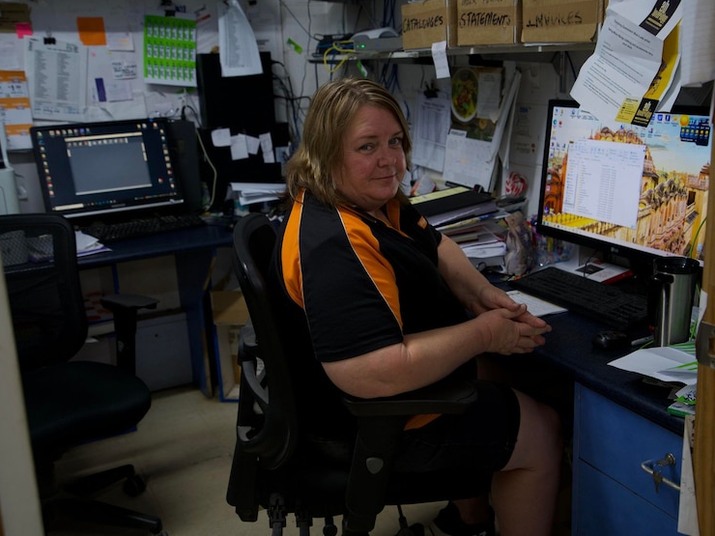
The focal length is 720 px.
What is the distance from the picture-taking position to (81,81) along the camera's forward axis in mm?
2969

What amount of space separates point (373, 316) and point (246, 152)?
6.65 ft

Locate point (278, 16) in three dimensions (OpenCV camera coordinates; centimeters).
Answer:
(-36, -114, 328)

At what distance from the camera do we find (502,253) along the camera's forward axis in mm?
2184

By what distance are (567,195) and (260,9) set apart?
1866 millimetres

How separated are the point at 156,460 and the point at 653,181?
6.35ft

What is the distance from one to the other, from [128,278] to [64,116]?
72 centimetres

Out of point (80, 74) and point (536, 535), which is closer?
point (536, 535)

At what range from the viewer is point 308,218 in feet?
4.81

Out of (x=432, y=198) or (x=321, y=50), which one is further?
(x=321, y=50)

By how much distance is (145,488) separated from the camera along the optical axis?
246 cm

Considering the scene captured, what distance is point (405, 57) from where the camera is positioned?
8.04 ft

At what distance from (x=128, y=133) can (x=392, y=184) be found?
5.75 ft

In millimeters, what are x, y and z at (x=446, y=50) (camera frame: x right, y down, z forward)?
(265, -645, 2134)

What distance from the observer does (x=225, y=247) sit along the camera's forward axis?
3056mm

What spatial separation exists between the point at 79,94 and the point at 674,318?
97.0 inches

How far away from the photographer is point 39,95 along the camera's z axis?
2906 mm

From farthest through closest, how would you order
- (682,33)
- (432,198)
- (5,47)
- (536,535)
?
1. (5,47)
2. (432,198)
3. (536,535)
4. (682,33)

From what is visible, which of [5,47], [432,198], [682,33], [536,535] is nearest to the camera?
[682,33]

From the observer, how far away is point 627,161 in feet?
6.00

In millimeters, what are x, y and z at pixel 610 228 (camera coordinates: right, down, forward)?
(672, -105, 1908)

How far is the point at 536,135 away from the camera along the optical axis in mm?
2283

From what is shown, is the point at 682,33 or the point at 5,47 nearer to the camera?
the point at 682,33
